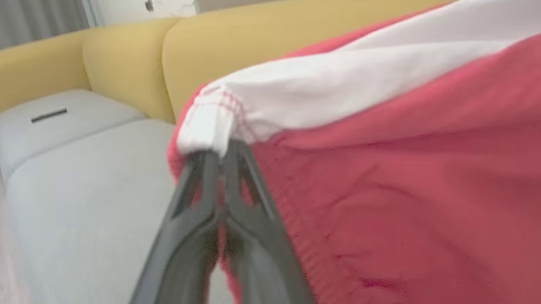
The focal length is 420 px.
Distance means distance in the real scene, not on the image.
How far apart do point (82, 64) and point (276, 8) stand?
187.9cm

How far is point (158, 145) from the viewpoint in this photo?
1150mm

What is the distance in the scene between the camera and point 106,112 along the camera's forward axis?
5.413 feet

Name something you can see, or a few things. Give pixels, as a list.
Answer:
- garment [481,199]

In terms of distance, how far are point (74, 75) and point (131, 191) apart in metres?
1.91

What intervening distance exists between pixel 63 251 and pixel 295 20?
669 mm

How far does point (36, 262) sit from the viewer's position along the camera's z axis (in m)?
0.77

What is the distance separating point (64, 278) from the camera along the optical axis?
67.9 centimetres

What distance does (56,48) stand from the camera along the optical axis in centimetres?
237.6

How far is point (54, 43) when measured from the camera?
2.40m

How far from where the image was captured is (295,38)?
2.905ft

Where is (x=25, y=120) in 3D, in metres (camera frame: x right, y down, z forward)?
(-1.111, -0.140, 1.757)

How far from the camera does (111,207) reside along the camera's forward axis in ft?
2.75

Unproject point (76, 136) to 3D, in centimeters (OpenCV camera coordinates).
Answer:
(-67.9, -5.2, 138.5)
